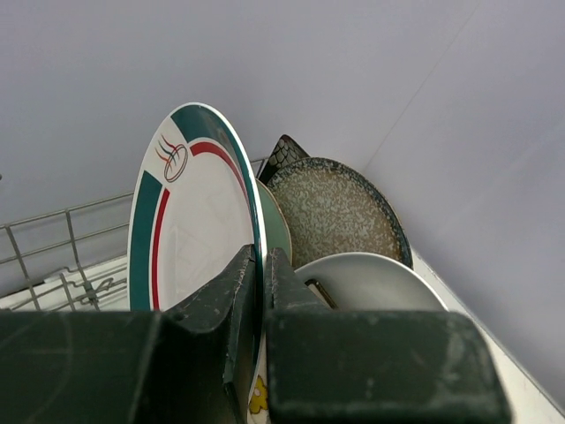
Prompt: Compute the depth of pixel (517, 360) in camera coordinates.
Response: Around 0.727 m.

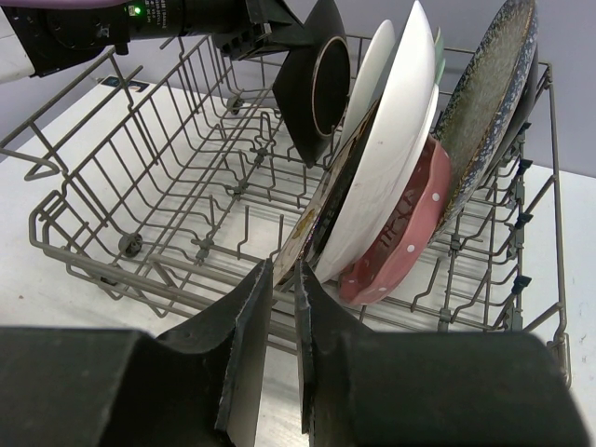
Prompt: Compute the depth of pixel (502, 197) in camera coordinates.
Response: Around 0.518 m.

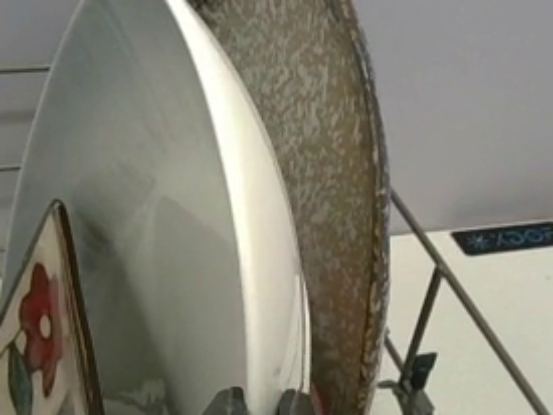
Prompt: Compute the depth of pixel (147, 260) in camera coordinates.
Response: Around 0.241 m.

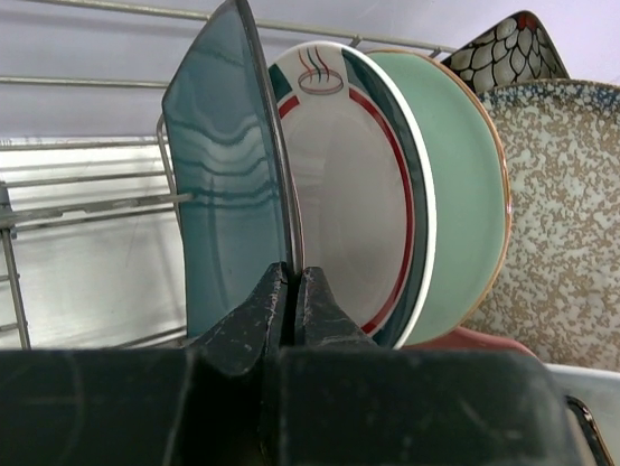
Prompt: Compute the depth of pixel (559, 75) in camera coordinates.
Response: Around 0.281 m.

